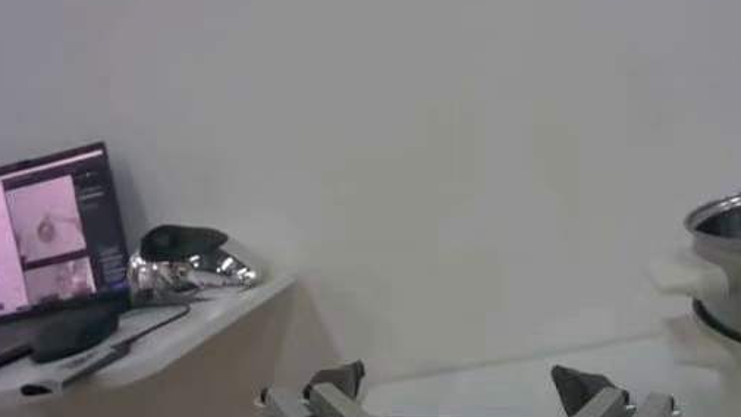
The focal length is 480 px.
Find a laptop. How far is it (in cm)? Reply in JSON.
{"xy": [49, 257], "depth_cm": 74.0}
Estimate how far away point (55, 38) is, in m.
0.727
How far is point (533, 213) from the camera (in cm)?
69.6
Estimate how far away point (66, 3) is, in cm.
71.4
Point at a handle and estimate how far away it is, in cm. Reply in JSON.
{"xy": [688, 275], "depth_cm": 33.9}
